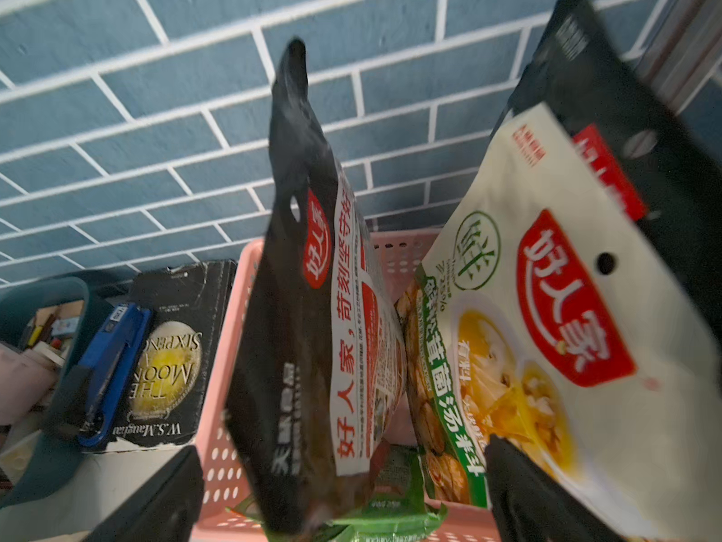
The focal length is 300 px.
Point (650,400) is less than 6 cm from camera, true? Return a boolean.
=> false
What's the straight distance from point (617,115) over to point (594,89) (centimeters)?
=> 1.8
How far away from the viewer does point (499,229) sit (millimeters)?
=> 191
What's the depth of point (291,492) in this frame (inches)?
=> 3.3
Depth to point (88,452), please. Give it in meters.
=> 0.311
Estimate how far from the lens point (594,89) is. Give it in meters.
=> 0.146
